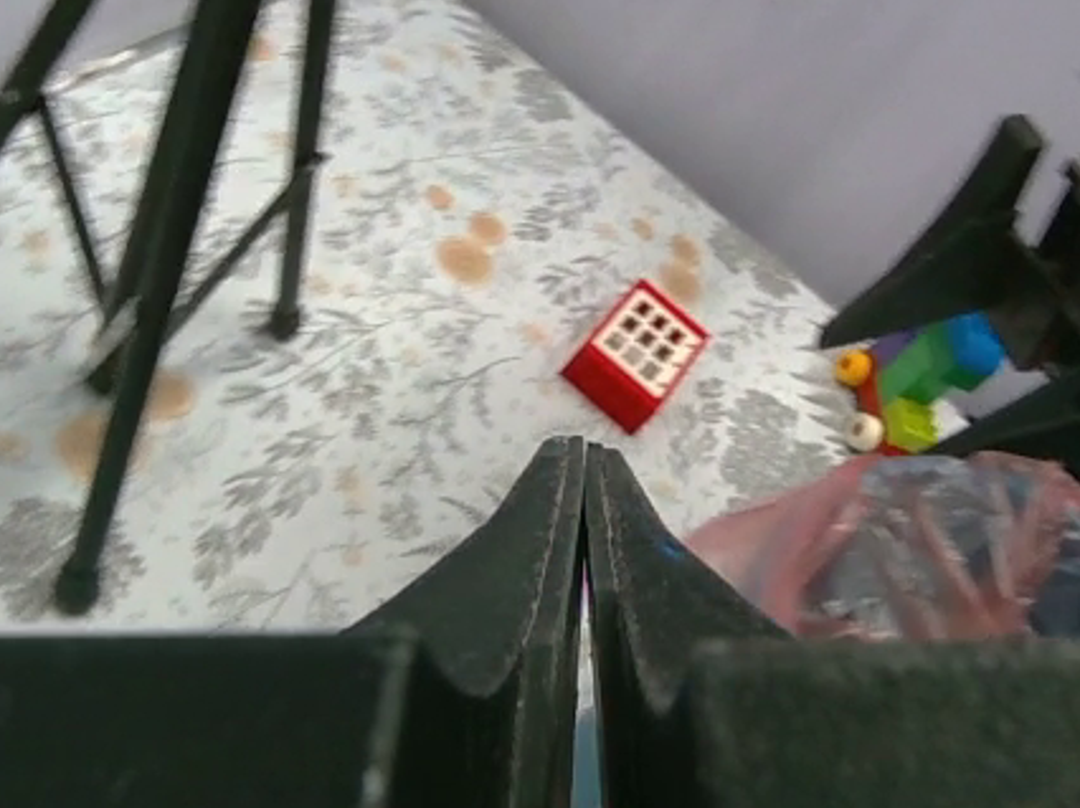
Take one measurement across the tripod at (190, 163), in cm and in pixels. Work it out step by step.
True size ≈ 13.7 cm
Opposite edges: (10, 71), (308, 223)
Size in pixels = sqrt((308 - 10)^2 + (223 - 71)^2) = 335 px
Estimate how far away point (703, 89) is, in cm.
84.0
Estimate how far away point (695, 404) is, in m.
0.69
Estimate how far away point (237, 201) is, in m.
0.59
